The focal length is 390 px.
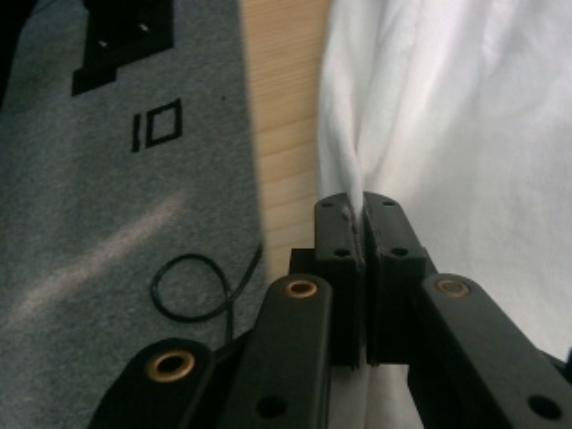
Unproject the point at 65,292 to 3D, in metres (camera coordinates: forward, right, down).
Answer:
(0.859, -0.465, 0.165)

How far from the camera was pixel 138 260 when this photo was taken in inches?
32.59

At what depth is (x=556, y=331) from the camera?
0.09 metres

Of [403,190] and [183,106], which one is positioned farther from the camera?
[183,106]

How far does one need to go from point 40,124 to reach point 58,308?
53.9cm

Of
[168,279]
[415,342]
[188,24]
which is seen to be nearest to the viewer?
[415,342]

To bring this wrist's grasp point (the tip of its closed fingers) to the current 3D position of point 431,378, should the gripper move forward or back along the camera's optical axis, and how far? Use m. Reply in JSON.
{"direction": "back", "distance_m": 0.041}

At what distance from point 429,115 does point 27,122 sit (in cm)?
127.1

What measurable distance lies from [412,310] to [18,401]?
3.184ft

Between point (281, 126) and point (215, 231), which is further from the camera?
point (215, 231)

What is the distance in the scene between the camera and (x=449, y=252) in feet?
0.32

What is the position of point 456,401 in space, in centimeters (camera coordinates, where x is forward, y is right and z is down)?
(5.6, 2.6, 2.8)

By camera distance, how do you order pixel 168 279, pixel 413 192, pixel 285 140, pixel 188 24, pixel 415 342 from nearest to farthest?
pixel 415 342 → pixel 413 192 → pixel 285 140 → pixel 168 279 → pixel 188 24

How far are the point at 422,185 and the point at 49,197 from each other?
1.06 metres

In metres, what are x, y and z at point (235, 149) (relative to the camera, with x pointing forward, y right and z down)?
(0.854, -0.109, -0.141)

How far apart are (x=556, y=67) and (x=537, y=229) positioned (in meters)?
0.05

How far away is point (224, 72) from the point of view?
37.39 inches

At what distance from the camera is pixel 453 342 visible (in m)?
0.06

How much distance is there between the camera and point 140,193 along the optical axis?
0.89 m

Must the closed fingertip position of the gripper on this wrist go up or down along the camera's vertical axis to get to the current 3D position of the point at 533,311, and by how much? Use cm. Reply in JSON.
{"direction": "down", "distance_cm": 2.8}

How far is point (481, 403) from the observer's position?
0.160ft

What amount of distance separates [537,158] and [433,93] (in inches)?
1.43

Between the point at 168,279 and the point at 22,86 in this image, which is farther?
the point at 22,86

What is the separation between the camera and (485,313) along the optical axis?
0.202 ft

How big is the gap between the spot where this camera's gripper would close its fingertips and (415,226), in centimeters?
2.3

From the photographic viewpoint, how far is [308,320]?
0.206 feet

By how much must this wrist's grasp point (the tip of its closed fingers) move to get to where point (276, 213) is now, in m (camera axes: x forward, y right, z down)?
(0.024, -0.017, 0.004)
